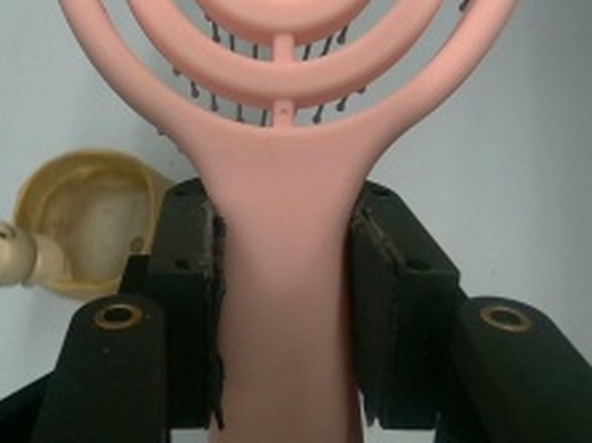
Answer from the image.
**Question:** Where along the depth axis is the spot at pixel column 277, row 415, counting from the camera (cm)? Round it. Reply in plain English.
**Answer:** The range from the camera to the spot at pixel column 277, row 415 is 8 centimeters.

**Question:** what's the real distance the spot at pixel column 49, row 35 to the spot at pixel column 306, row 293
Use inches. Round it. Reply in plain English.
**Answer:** The spot at pixel column 306, row 293 lies at a distance from the spot at pixel column 49, row 35 of about 15 inches.

